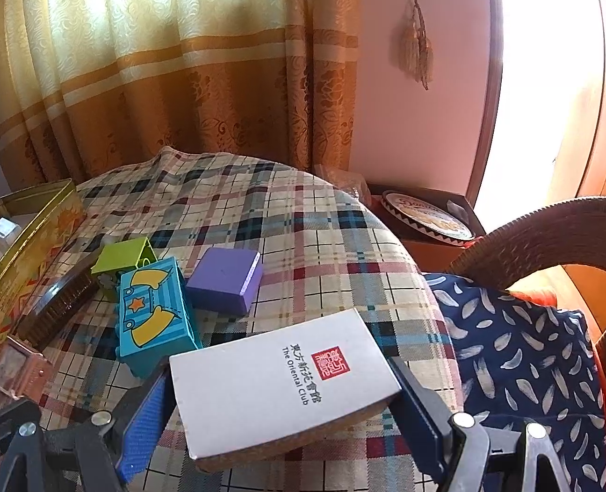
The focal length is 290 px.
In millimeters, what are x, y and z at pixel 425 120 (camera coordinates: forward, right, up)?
(711, 350, 364)

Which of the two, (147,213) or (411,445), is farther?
(147,213)

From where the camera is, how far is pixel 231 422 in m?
0.075

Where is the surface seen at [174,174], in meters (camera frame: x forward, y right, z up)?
(0.316, -0.153, 0.090)

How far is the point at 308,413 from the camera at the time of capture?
0.080 meters

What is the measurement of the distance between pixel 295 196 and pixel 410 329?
0.156m

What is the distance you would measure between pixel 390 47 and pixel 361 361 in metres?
0.759

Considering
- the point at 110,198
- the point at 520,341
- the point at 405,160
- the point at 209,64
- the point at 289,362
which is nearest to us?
the point at 289,362

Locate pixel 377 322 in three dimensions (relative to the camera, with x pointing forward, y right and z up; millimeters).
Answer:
(150, 41, -41)

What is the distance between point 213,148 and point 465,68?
720 mm

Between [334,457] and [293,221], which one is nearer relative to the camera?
[334,457]

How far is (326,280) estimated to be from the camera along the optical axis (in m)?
0.177

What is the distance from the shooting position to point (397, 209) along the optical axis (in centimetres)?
64.7

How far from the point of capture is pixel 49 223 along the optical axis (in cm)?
21.1

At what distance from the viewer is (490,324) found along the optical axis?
0.222m

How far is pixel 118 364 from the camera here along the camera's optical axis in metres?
0.137

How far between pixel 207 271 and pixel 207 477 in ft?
0.387

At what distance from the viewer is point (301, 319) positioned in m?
0.156

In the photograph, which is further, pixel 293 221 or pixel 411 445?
pixel 293 221

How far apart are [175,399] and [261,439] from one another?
1.57 inches

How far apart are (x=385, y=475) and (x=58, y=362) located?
21.0cm

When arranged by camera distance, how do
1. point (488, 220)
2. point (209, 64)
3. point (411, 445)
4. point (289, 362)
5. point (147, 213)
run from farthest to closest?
point (488, 220) > point (209, 64) > point (147, 213) > point (289, 362) > point (411, 445)

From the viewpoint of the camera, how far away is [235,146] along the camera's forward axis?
24.91 inches
